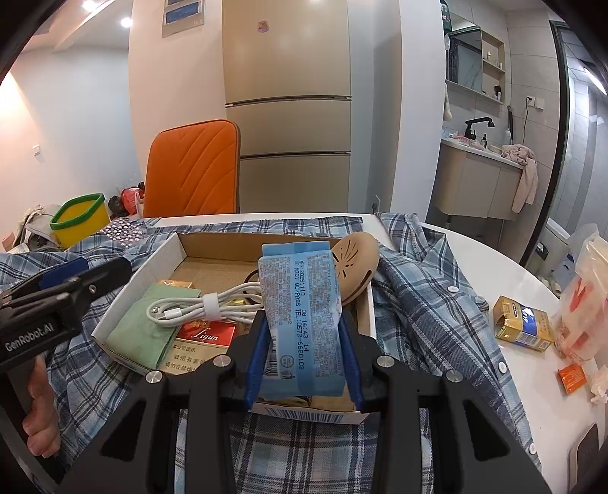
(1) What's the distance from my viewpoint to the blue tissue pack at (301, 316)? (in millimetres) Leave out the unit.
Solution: 107
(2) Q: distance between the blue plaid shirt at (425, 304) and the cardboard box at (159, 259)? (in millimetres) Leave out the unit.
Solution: 294
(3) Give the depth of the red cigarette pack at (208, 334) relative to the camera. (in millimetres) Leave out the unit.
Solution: 175
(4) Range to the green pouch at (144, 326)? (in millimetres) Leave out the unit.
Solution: 167
